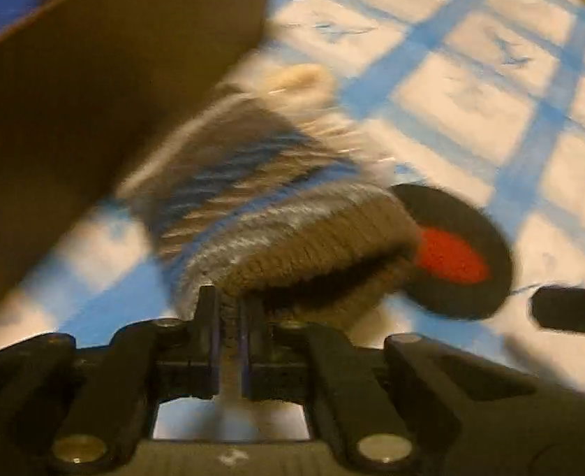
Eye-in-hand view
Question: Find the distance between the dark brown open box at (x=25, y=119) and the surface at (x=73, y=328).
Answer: 95 mm

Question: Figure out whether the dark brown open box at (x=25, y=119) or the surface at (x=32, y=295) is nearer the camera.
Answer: the dark brown open box at (x=25, y=119)

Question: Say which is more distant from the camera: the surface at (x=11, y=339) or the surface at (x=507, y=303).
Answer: the surface at (x=507, y=303)

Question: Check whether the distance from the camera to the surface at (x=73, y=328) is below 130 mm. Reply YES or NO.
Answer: NO

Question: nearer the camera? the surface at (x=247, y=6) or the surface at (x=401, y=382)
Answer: the surface at (x=401, y=382)

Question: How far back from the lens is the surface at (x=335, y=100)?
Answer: 328 mm

